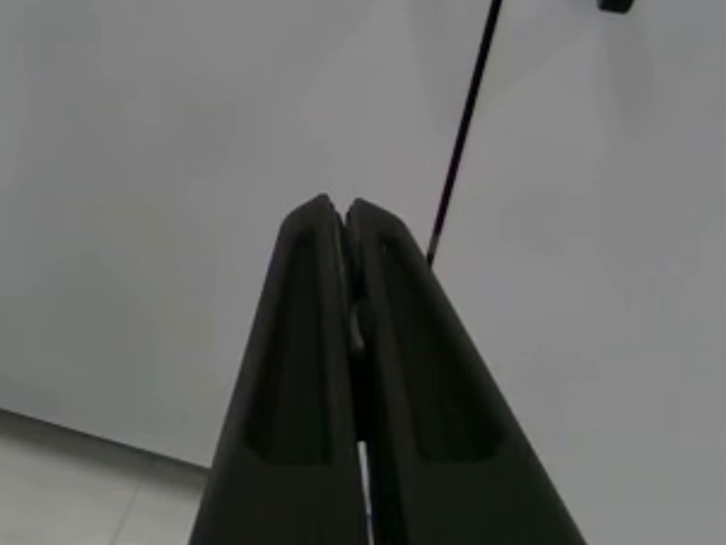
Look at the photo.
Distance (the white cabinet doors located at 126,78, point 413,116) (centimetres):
14.5
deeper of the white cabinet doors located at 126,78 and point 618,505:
point 618,505
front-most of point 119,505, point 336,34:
point 336,34
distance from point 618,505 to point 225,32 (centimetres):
41.7
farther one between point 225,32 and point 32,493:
point 32,493
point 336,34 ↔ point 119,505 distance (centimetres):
54.4
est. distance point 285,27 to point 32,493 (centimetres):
56.5
